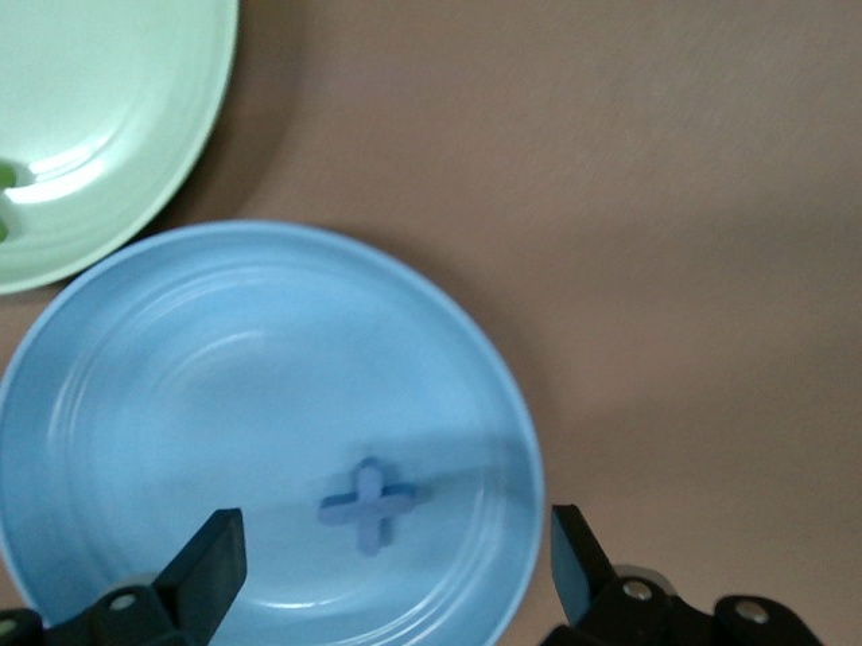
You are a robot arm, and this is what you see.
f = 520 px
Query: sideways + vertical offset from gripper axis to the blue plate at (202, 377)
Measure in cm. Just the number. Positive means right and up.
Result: -7.6, 3.6
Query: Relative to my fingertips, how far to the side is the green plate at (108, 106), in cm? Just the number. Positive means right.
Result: -10.4
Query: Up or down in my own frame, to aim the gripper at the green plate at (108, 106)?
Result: up
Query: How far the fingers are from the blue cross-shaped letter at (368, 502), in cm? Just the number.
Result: 3.3
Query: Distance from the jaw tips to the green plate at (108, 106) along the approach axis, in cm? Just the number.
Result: 3.6
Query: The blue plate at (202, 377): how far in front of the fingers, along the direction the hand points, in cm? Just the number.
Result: 3.8
